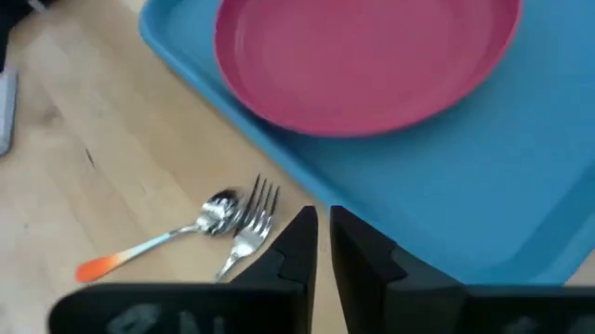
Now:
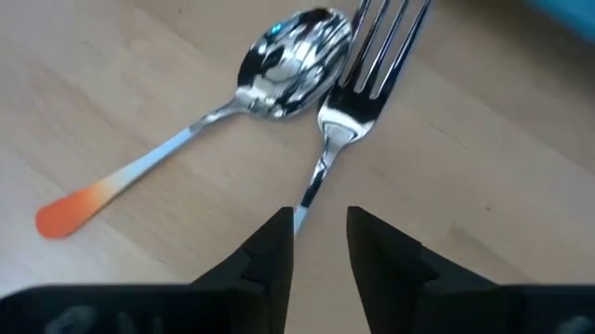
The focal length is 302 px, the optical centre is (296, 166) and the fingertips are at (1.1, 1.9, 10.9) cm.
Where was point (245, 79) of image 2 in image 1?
[200, 215]
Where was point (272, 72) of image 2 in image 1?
[210, 214]
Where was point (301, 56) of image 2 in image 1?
[221, 211]
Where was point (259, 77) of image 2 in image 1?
[205, 215]
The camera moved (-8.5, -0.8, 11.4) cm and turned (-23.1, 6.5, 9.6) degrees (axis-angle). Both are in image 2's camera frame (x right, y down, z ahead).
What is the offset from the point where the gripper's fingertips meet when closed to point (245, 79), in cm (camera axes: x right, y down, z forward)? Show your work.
In image 1: (200, 215)
Lens distortion: small
With the camera's turn undone = (200, 215) rotated by (23.1, -6.5, -9.6) degrees = (159, 111)
Disparity in x = 159 - 245 = -86 px
Pixels from centre = 159 - 296 = -137 px
Depth = (focal length * move right - pixels from centre * move ahead) / disparity = (302 * (-8.5) - (-137) * 11.4) / (-86) = (-2567 - (-1561.8)) / (-86) = -1005.2 / (-86) = 11.7 cm
Right of the camera = (x - centre x) * depth / focal length = (245 - 296) * 11.7 / 302 = -2.0 cm
Down from the camera = (y - centre y) * depth / focal length = (79 - 166) * 11.7 / 302 = -3.4 cm
From the fingertips = (right, down, depth) - fingertips = (-2.0, -3.4, 11.7) - (1.1, 1.9, 10.9) = (-3.1, -5.3, 0.8) cm
Between the fingers? no
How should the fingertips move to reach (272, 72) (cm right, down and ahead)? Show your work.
In image 1: (210, 214)
Lens distortion: small
With the camera's turn undone = (210, 214) rotated by (23.1, -6.5, -9.6) degrees = (170, 108)
Disparity in x = 170 - 272 = -102 px
Pixels from centre = 170 - 296 = -126 px
Depth = (focal length * move right - pixels from centre * move ahead) / disparity = (302 * (-8.5) - (-126) * 11.4) / (-102) = (-2567 - (-1436.4)) / (-102) = -1130.6 / (-102) = 11.1 cm
Right of the camera = (x - centre x) * depth / focal length = (272 - 296) * 11.1 / 302 = -0.9 cm
Down from the camera = (y - centre y) * depth / focal length = (72 - 166) * 11.1 / 302 = -3.5 cm
From the fingertips = (right, down, depth) - fingertips = (-0.9, -3.5, 11.1) - (1.1, 1.9, 10.9) = (-2.0, -5.4, 0.2) cm
Between the fingers? no
